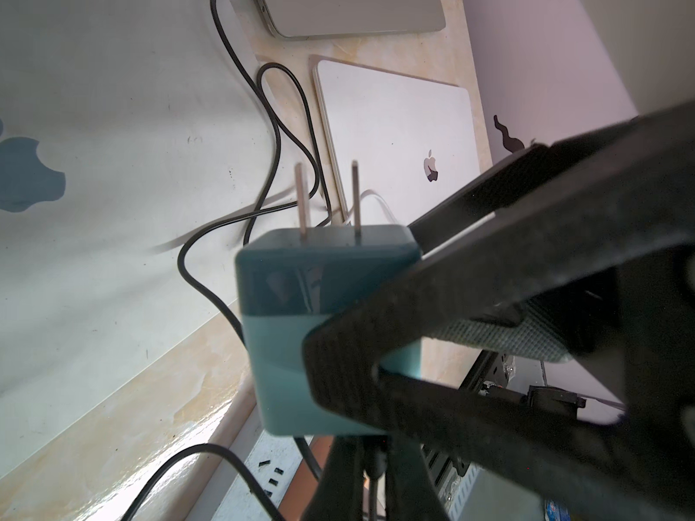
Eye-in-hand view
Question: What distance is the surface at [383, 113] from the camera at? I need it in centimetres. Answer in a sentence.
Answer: Relative to the camera, the surface at [383, 113] sits at a depth of 31.7 centimetres.

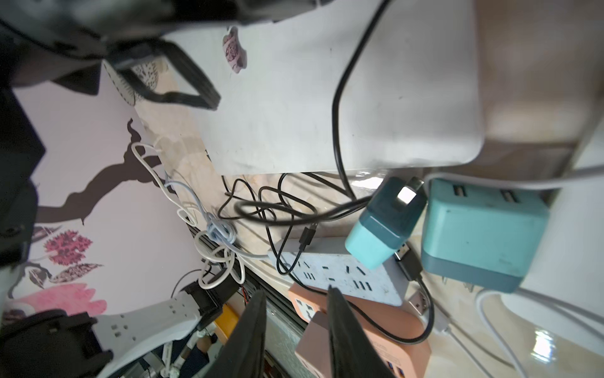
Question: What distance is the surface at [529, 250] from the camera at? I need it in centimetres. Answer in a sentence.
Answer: Relative to the camera, the surface at [529, 250] sits at a depth of 9.3 centimetres.

